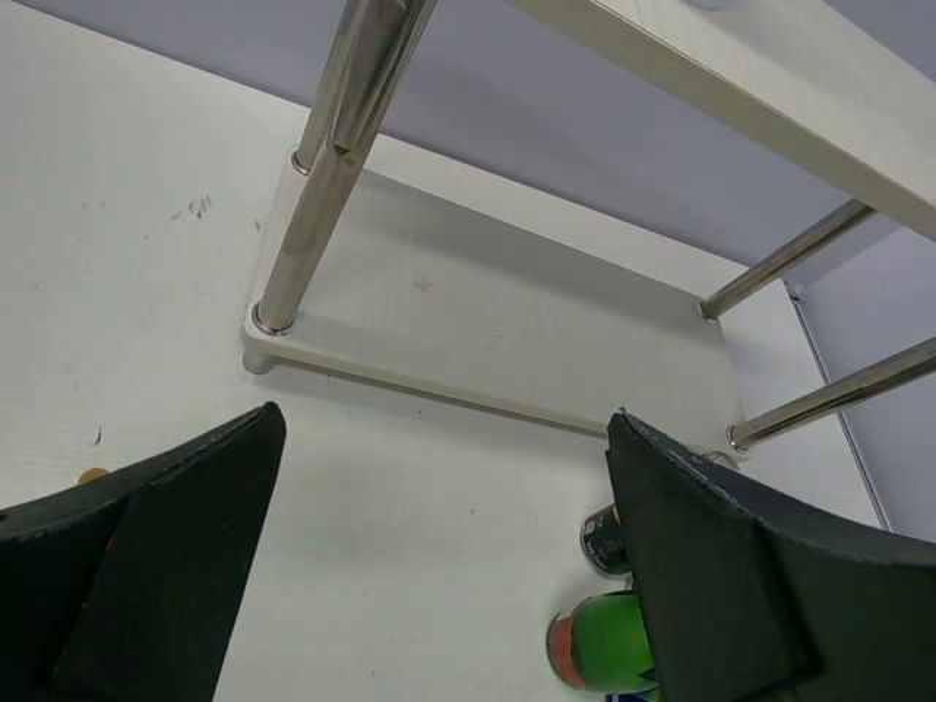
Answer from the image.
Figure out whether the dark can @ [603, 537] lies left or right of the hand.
right
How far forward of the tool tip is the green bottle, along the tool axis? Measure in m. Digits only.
0.018
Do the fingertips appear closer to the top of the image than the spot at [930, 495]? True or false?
true
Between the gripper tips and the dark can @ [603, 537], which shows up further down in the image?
the dark can @ [603, 537]
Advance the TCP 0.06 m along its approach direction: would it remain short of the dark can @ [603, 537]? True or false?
true
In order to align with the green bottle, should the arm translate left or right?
right
